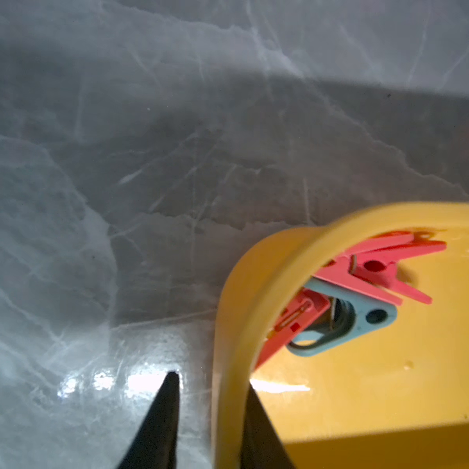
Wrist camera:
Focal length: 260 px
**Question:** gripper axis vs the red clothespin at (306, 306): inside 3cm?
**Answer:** no

